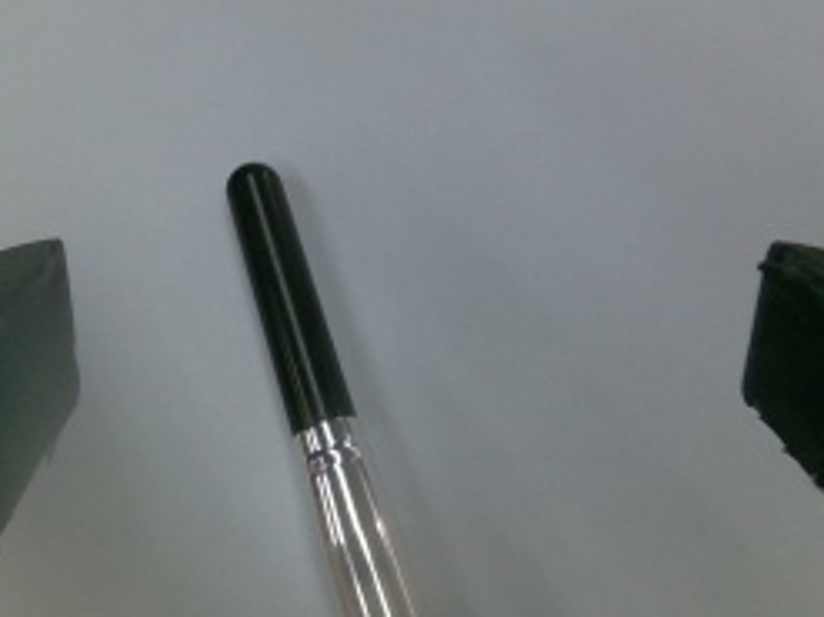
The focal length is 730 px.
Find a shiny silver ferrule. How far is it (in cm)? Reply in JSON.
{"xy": [358, 511], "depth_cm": 17.2}
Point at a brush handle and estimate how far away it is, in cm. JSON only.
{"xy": [288, 311], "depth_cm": 18.7}
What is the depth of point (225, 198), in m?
0.220
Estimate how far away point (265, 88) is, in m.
0.237
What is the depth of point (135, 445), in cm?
18.9
